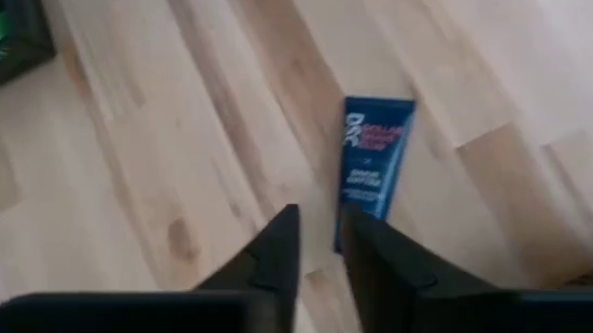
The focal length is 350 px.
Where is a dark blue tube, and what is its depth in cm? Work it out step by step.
Pixel: (379, 118)
Endpoints: (341, 173), (397, 178)
Apparent span = sqrt((397 - 341)^2 + (178 - 173)^2) = 56 px
Actual span ≈ 3.3 cm
Depth = focal length * actual span / apparent span = 350 * 3.3 / 56 = 20.6 cm
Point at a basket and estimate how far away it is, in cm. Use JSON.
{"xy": [23, 49], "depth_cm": 26.9}
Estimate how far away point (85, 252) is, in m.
0.270
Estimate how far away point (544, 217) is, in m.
0.206
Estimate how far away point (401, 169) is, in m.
0.226
